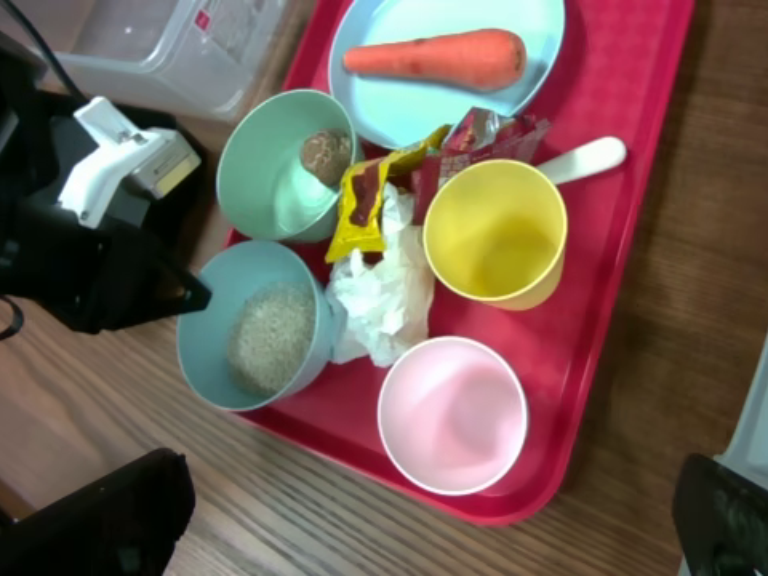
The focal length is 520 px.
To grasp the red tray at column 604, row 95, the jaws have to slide right.
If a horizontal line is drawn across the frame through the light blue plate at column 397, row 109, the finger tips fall below it.
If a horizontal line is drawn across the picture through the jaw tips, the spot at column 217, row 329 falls above it.
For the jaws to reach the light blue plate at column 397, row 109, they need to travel 2.5 centimeters left, 2.9 centimeters up and 35.6 centimeters forward.
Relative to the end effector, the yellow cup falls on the right.
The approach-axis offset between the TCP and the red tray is 30.7 centimeters.
